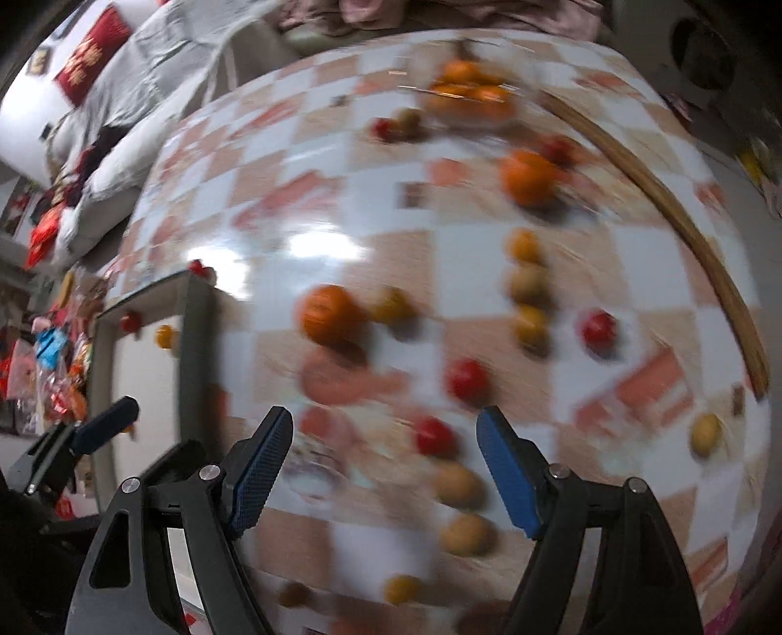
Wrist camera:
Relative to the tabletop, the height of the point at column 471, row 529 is 21 millimetres.
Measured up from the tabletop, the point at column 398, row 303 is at 18 millimetres.
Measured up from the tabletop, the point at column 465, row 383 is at 17 millimetres.
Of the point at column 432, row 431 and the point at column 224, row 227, the point at column 224, row 227 is lower.
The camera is 171 millimetres above the tabletop.
